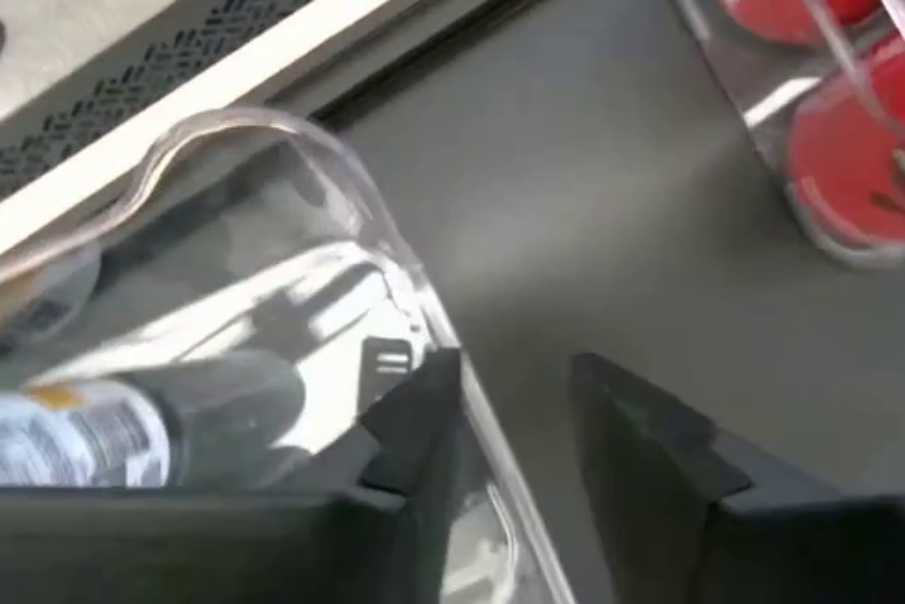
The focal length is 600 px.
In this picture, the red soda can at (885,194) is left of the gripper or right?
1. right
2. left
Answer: 1.
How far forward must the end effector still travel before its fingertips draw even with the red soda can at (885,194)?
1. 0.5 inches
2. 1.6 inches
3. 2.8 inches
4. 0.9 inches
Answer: 3.
